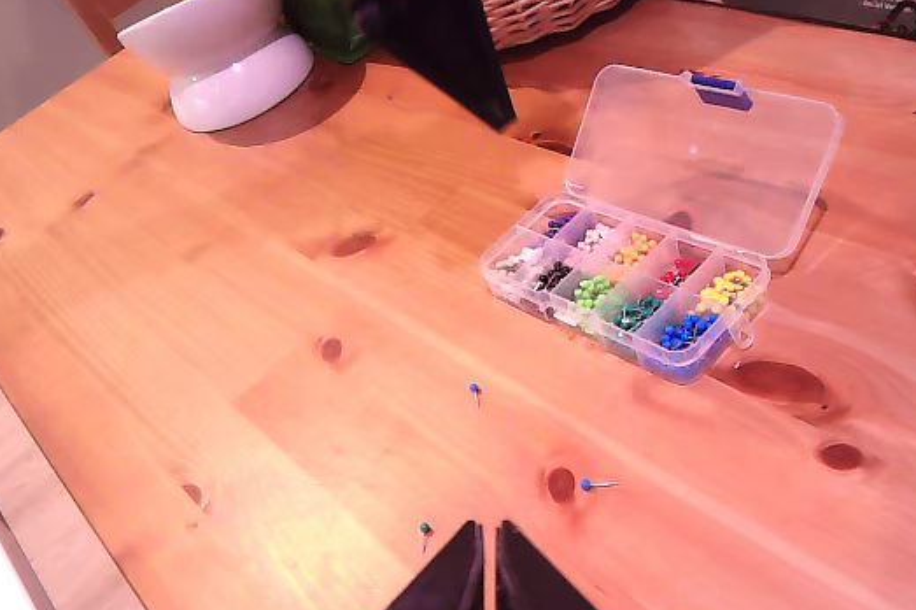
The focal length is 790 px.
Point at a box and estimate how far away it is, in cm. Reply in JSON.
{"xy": [696, 165], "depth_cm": 40.8}
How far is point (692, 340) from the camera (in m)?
0.334
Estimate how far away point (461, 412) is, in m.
0.358
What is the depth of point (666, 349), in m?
0.325
